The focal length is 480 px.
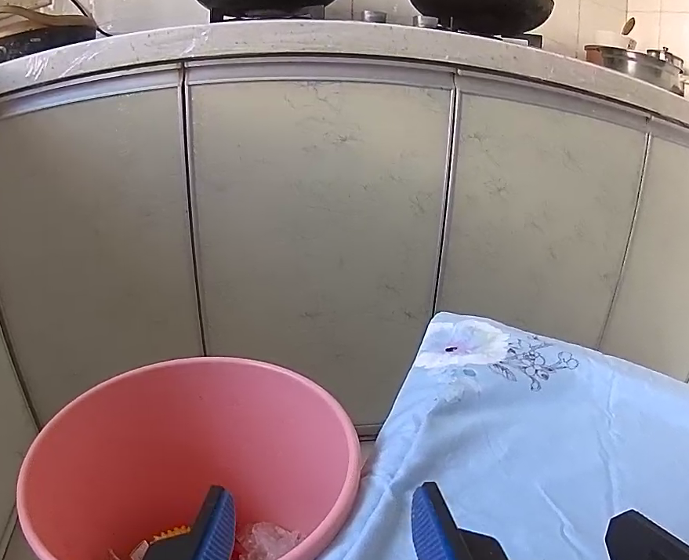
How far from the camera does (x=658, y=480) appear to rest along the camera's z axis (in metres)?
0.279

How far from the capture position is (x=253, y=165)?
27.83 inches

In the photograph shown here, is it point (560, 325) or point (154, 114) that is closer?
point (154, 114)

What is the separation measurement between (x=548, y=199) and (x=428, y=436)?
24.68 inches

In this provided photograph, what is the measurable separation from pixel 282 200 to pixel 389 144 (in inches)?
7.27

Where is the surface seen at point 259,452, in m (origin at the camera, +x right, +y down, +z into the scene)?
(-0.072, 0.145, 0.386)

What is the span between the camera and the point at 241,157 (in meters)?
0.699

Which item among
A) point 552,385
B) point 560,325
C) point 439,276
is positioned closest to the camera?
point 552,385

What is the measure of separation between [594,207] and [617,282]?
0.600ft

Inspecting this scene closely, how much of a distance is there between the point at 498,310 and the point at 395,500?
672mm

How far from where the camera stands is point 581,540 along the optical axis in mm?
235

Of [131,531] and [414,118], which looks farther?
[414,118]

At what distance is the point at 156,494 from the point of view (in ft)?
1.194

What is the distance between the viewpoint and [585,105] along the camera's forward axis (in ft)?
2.390

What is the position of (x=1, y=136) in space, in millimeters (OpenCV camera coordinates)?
(-533, -259, 606)

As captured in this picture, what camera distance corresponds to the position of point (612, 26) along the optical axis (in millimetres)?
1206

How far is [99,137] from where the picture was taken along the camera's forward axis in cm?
64.6
